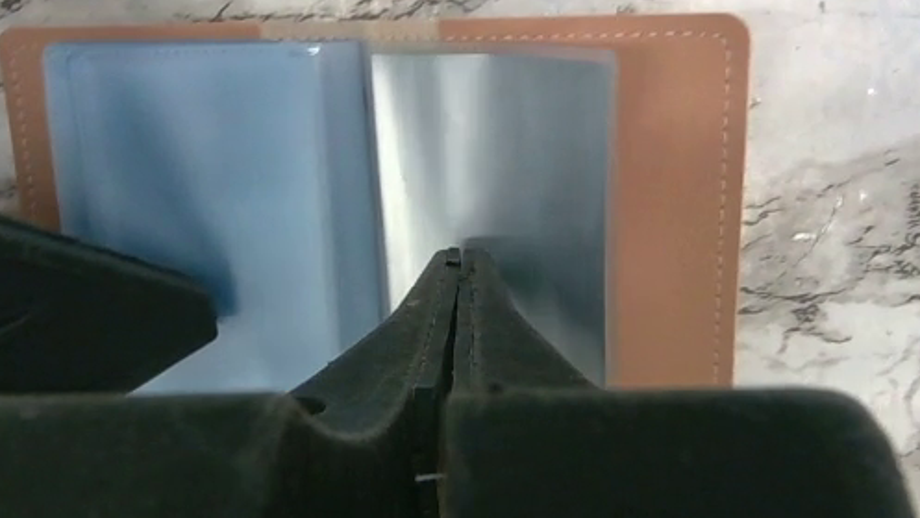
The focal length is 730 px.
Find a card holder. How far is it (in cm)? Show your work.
Pixel: (215, 160)
Edges: (64, 226), (373, 199)
Size in pixels = √((373 − 64)² + (226 − 199)²) = 310 px
True size ≈ 7.1 cm
Distance from the camera = focal length × true size ÷ size in pixels = 730 × 7.1 ÷ 310 = 16.7 cm
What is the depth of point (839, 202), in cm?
15.9
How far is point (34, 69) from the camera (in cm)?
16.3
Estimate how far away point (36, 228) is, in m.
0.134
